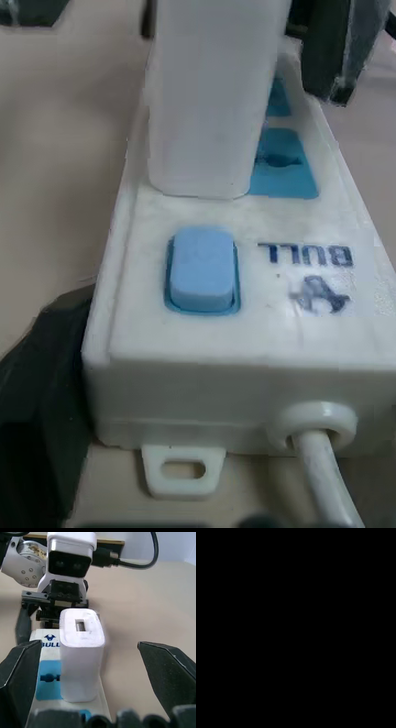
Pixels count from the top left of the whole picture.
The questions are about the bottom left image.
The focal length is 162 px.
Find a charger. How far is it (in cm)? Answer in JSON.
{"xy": [80, 654], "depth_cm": 9.4}
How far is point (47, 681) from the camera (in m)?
0.119
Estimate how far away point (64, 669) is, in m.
0.095
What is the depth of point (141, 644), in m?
0.105
